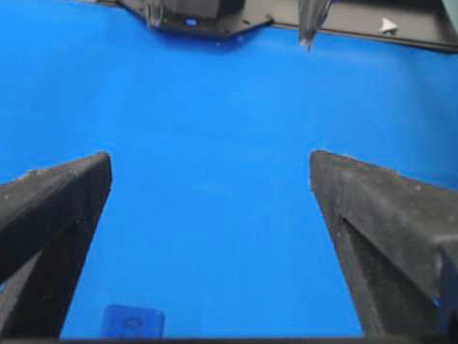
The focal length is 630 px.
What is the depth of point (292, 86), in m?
0.690
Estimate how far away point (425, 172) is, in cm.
61.5
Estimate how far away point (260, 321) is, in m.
0.466
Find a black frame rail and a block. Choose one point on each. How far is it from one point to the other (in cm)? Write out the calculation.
Black frame rail: at (398, 16), depth ~ 85.0 cm
Block: at (132, 321), depth ~ 42.5 cm
Offset in the image plane ~ 41.3 cm
Depth offset = 85.0 - 42.5 = 42.5 cm
Distance = sqrt(offset in the image plane**2 + depth offset**2) = sqrt(41.3**2 + 42.5**2) = 59.3 cm
